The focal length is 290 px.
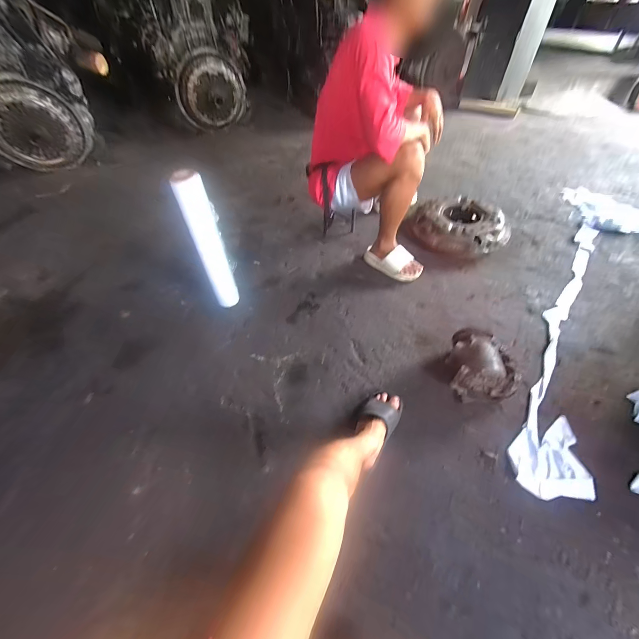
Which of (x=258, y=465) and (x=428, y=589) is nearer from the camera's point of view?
(x=428, y=589)

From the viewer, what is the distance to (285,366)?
1.016 m

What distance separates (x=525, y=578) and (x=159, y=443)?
973 millimetres

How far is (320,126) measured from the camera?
1108 mm

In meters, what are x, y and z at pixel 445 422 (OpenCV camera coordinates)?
(0.377, 0.306, 0.868)

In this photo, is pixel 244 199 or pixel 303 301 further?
pixel 244 199

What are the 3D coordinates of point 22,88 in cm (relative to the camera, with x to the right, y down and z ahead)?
(-168.4, -130.7, 164.9)

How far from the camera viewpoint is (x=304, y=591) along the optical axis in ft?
1.117

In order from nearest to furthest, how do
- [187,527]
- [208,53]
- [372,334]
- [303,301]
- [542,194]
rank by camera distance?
[187,527]
[372,334]
[303,301]
[542,194]
[208,53]

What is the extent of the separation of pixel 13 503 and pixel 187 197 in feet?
3.262

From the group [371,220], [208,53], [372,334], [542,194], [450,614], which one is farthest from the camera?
[208,53]

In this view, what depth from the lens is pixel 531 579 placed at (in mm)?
639

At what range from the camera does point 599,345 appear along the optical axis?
1.051 m

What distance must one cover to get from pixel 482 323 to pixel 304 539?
1020 millimetres

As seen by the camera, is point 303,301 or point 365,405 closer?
point 365,405

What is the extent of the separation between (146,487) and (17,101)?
229.4cm

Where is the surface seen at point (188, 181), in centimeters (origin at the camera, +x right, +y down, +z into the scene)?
(-36.0, -37.9, 80.0)

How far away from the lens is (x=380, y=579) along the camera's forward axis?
658 mm

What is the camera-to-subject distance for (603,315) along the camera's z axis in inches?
44.52

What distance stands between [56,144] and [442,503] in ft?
9.276

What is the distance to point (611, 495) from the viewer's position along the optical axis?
74.0 cm

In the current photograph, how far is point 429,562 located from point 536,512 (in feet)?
0.989

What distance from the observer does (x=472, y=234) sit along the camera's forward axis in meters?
1.302
